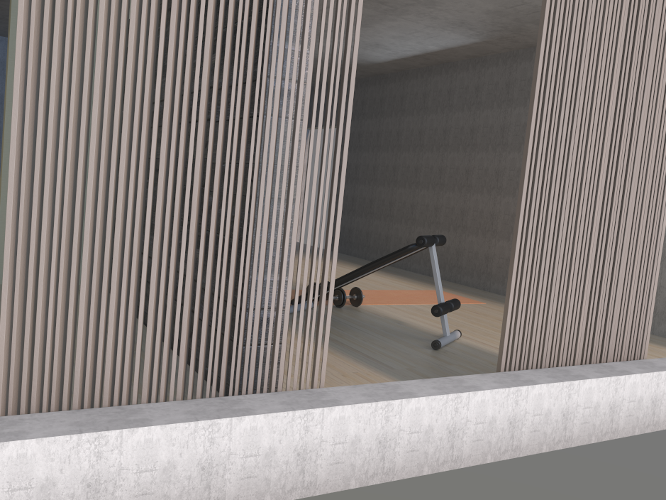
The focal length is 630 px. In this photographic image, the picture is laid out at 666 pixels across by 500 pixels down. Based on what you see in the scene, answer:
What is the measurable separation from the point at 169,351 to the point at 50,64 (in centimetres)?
95

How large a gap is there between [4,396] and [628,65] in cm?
298

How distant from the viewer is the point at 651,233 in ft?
10.9

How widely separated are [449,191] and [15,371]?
6695mm

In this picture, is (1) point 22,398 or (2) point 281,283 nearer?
(1) point 22,398

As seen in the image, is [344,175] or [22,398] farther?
[344,175]

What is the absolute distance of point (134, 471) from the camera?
5.99 feet

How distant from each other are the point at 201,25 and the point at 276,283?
0.88 meters

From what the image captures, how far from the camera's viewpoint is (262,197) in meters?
2.14

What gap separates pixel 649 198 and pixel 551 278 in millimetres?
771

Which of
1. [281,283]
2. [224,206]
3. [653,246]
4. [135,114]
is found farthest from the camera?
[653,246]

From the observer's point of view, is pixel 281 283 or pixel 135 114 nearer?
pixel 135 114

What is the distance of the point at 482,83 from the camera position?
7.54 m

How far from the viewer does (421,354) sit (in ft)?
13.4

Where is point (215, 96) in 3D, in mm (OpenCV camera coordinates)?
(-376, -491, 2012)

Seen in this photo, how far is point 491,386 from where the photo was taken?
8.49 feet

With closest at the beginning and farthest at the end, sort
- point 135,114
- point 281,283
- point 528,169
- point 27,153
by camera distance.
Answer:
1. point 27,153
2. point 135,114
3. point 281,283
4. point 528,169

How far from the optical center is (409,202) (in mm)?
8661

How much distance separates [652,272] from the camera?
3374 mm

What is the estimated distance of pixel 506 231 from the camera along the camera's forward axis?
7.15 m

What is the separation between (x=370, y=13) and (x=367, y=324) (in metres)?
3.21

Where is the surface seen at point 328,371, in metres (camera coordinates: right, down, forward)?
(-0.03, 0.67, 3.47)

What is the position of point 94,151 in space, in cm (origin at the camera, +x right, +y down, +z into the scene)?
(-70, -29, 184)
